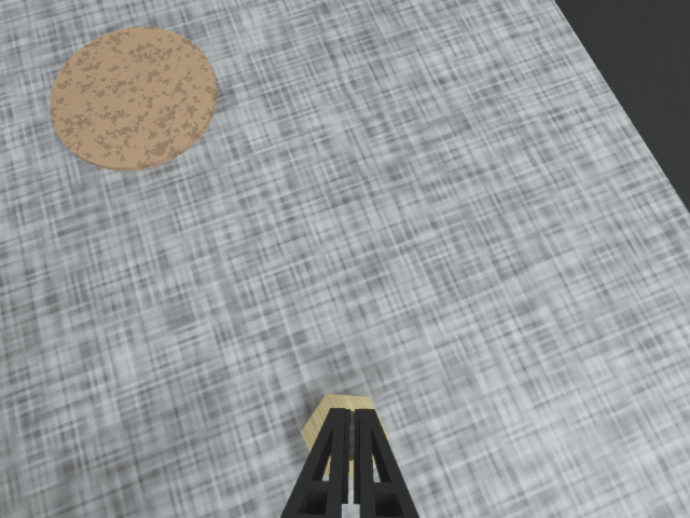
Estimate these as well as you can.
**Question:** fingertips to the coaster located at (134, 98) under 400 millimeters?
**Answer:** Yes.

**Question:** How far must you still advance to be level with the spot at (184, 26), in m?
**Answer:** 0.196 meters.

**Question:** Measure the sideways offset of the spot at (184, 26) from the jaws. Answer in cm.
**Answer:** Left by 10.1 centimeters.

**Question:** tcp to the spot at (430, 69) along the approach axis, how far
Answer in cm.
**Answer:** 18.4 centimeters.

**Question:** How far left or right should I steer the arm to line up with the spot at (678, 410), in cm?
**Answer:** Right by 15.0 centimeters.

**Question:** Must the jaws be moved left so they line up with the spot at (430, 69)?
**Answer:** No.

